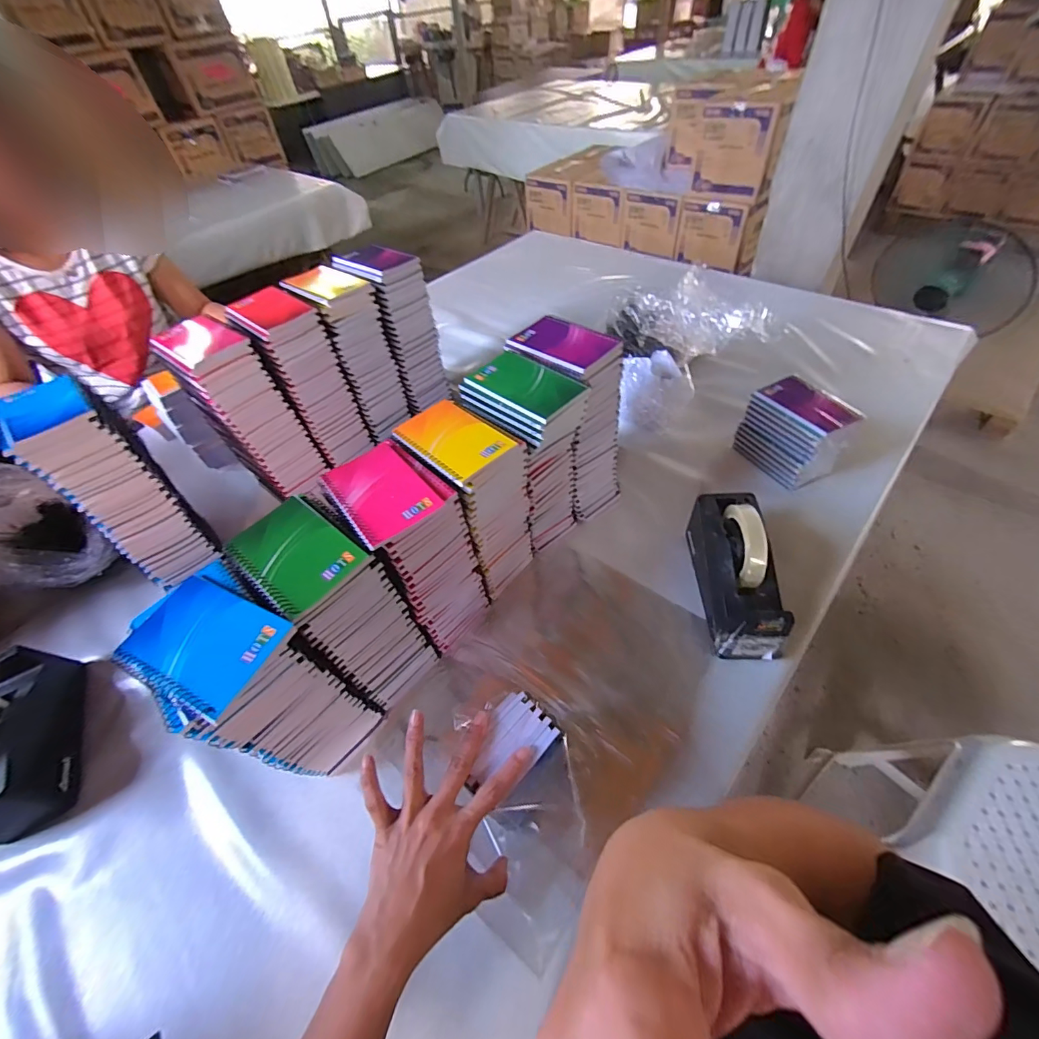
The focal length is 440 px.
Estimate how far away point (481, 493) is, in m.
0.526
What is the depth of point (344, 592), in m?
0.443
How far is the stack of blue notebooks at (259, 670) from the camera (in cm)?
45.4
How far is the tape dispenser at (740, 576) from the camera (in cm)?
56.2
